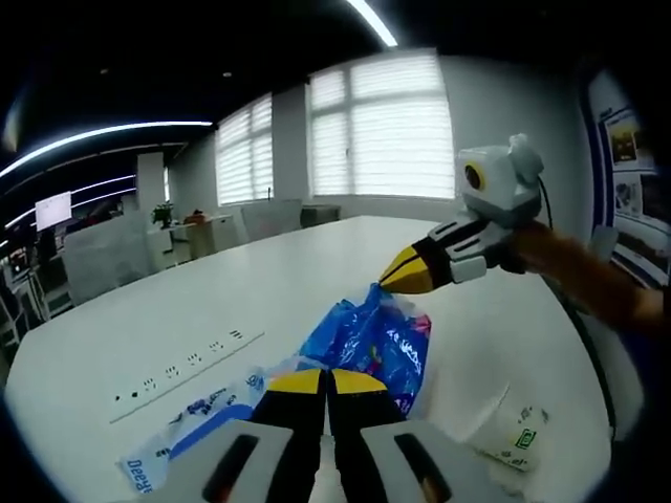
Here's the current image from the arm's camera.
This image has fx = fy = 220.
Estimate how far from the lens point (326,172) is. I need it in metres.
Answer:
That's 2.462 metres.
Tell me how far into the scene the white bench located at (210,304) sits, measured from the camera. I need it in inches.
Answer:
I'd say 16.4 inches.
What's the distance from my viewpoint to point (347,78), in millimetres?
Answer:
It's roughly 1914 millimetres from the lens.
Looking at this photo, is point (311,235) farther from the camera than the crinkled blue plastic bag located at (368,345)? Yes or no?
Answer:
yes
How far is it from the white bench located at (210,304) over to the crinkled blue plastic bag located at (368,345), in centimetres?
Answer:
Around 40.3 centimetres.
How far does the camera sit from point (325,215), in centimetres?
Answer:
I'd estimate 215.8 centimetres.
